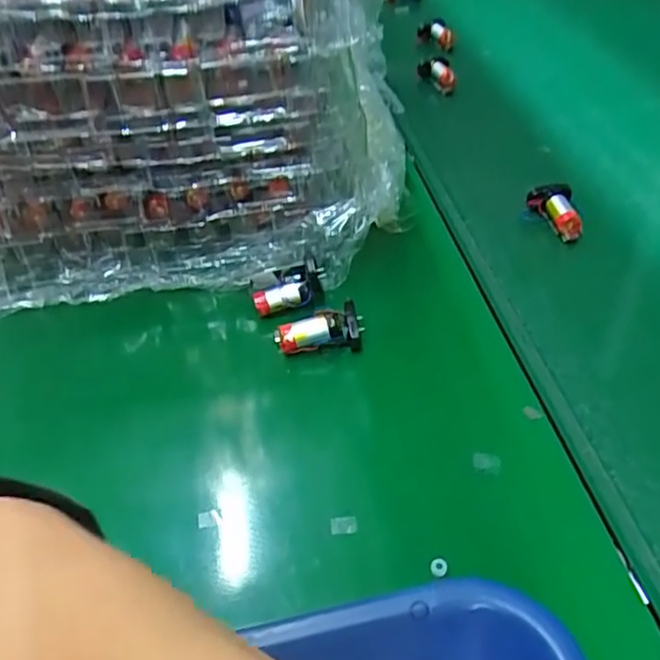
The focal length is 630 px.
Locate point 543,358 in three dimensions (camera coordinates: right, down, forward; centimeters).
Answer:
(13.0, 1.7, 38.5)

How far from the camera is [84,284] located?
1.399ft

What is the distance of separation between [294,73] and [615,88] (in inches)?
19.90

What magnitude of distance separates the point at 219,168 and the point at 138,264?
0.332ft

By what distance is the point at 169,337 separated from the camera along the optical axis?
0.45m

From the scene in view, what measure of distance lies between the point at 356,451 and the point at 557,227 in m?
0.29

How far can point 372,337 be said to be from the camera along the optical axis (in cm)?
57.0

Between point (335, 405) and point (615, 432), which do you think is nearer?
point (615, 432)

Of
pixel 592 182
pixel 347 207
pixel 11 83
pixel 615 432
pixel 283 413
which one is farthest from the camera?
pixel 283 413

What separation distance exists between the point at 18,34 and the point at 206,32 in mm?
92

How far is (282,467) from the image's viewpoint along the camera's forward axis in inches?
24.59

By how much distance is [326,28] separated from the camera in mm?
337

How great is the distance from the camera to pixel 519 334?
0.40m

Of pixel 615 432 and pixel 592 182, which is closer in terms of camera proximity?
pixel 615 432

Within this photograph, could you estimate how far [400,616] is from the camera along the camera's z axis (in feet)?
0.79

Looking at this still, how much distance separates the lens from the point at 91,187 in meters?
0.38

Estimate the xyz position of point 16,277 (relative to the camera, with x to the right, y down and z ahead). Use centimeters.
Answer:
(-21.7, -3.6, 43.5)

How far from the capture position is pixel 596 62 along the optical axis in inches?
29.23

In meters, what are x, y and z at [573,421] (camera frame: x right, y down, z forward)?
(0.133, 0.050, 0.346)

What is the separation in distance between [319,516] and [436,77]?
472 mm

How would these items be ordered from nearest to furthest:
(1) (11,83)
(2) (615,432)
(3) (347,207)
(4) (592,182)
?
(1) (11,83)
(2) (615,432)
(3) (347,207)
(4) (592,182)

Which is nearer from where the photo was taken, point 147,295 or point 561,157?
point 147,295

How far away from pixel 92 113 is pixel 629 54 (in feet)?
2.24
